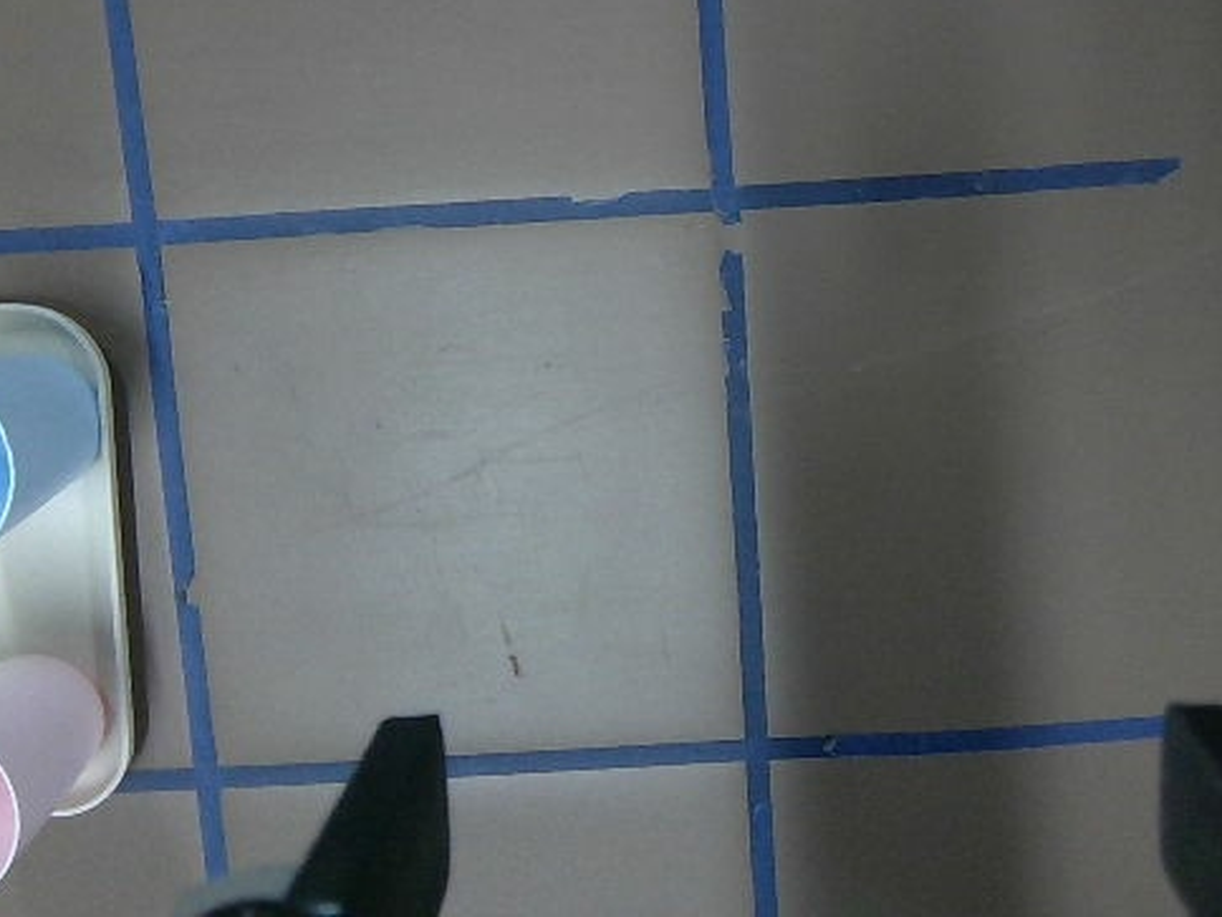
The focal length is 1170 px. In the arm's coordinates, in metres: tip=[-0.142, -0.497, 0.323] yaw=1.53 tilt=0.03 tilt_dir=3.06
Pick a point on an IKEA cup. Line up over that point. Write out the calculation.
IKEA cup: pixel (6, 435)
Going straight down, the gripper lands at: (742, 390)
Error right in the picture ≈ -0.257 m
Error up in the picture ≈ 0.003 m
Picture right, in the arm's axes = (cos(yaw), sin(yaw)) = (cos(1.53), sin(1.53)) = (0.041, 0.999)
Picture up, in the arm's axes = (-sin(yaw), cos(yaw)) = (-0.999, 0.041)
Move = error right × picture right + error up × picture up = -0.257 × (0.041, 0.999) + 0.003 × (-0.999, 0.041) = (-0.014, -0.257) m
New position = tip + move = (-0.142, -0.497) + (-0.014, -0.257) = (-0.156, -0.754) m
Distance to move = √((-0.014)² + (-0.257)²) = 0.257 m
Lined up before moving (within 0.02 m)? 0.257 ≥ 0.02, so no
